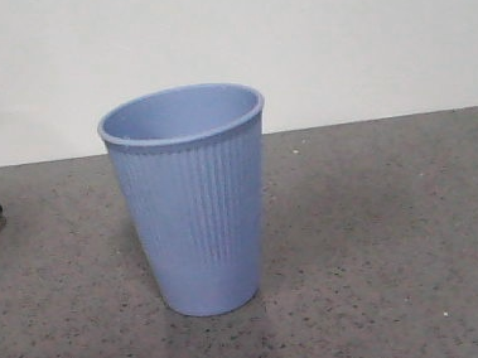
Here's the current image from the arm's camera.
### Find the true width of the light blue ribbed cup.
I'd estimate 2.7 in.

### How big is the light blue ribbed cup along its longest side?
Looks like 4.8 in.

